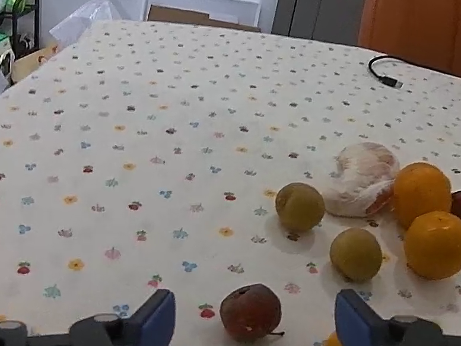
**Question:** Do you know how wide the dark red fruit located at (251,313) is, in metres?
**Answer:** 0.025 m

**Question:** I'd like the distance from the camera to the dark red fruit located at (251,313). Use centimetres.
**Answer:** 17.2 cm

